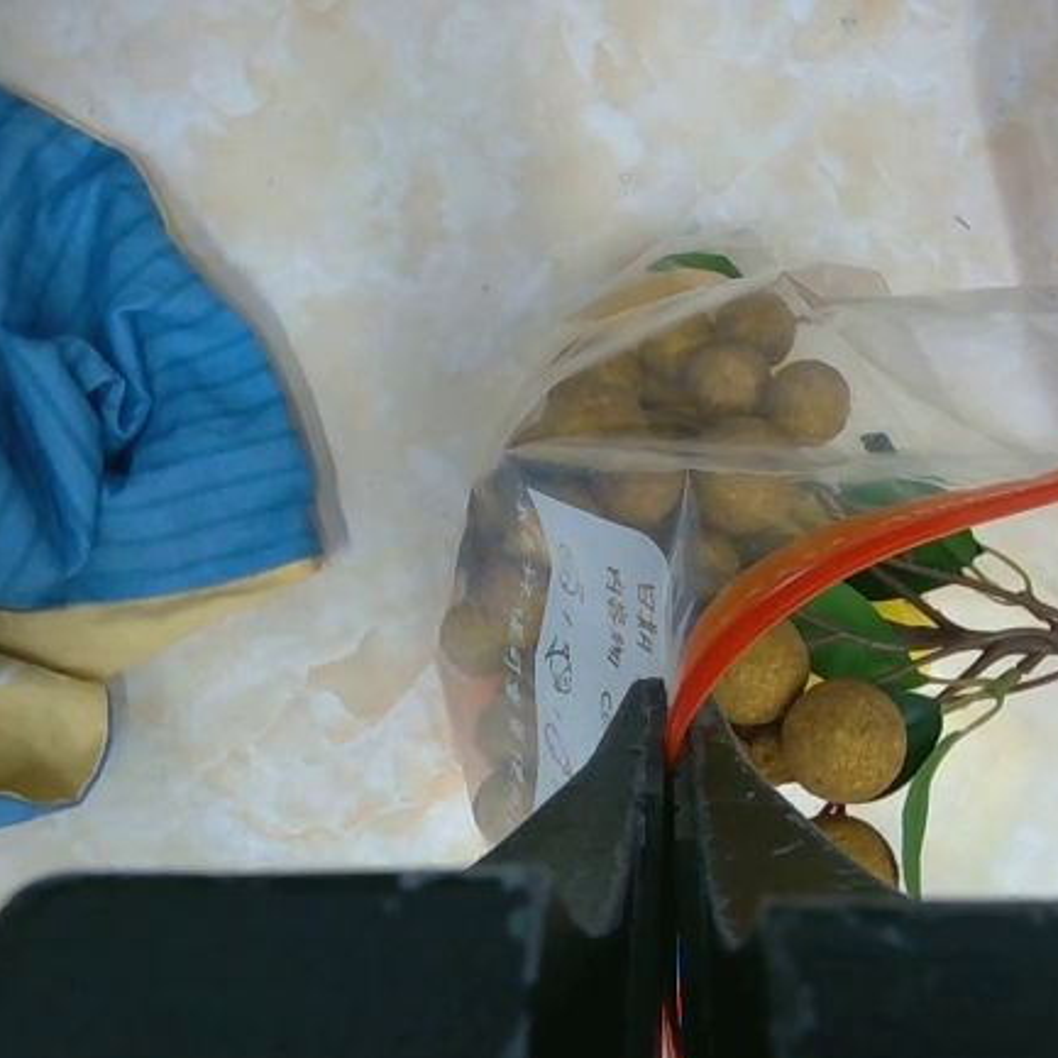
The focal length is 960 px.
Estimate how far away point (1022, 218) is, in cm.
36.2
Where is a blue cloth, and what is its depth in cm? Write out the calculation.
Pixel: (101, 421)
Endpoints: (97, 142), (97, 602)
Size in pixels = 602 - 142 = 460 px
Actual size ≈ 14.7 cm
Depth = focal length * actual size / size in pixels = 960 * 14.7 / 460 = 30.7 cm
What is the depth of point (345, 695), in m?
0.344
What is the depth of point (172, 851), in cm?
34.2
